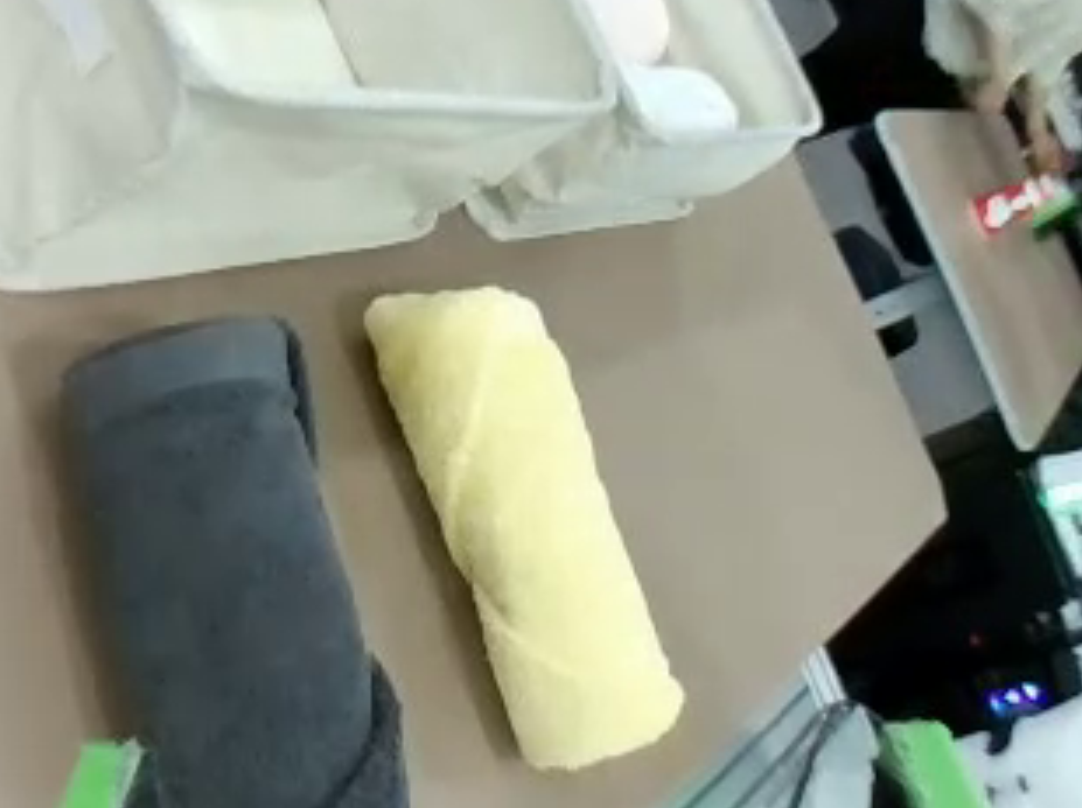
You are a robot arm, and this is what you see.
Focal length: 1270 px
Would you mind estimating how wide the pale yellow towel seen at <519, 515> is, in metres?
0.076 metres.

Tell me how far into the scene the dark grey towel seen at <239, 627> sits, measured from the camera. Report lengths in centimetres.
38.8 centimetres.

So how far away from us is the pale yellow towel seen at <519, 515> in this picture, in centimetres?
53.8 centimetres.

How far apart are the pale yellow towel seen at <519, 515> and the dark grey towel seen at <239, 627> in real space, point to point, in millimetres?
177 millimetres.

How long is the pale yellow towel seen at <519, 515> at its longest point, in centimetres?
21.5 centimetres.

